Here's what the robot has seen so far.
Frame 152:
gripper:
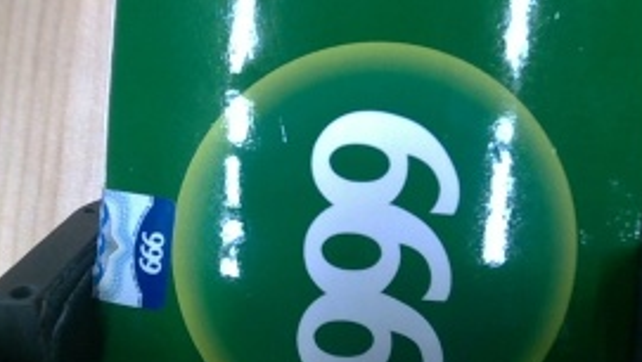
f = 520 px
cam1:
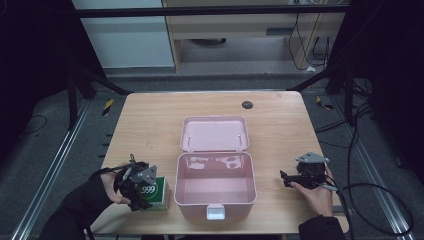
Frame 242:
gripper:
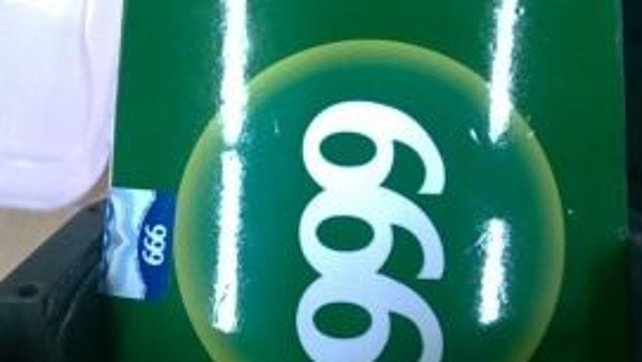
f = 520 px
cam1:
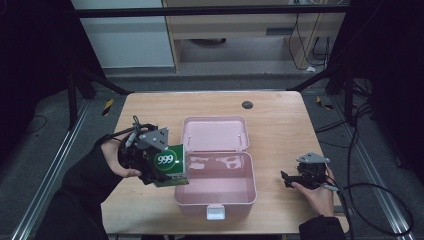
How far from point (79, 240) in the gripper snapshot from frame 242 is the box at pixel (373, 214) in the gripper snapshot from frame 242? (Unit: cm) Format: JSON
{"answer_cm": 4.4}
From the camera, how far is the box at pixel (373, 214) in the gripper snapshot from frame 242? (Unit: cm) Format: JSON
{"answer_cm": 7.3}
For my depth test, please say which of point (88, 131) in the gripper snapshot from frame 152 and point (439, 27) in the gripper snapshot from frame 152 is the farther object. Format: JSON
{"answer": "point (88, 131) in the gripper snapshot from frame 152"}
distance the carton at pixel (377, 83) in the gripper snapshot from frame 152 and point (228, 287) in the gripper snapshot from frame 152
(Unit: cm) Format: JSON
{"answer_cm": 3.5}
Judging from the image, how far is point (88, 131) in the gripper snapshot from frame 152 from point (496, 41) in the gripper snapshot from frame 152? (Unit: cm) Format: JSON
{"answer_cm": 13.4}
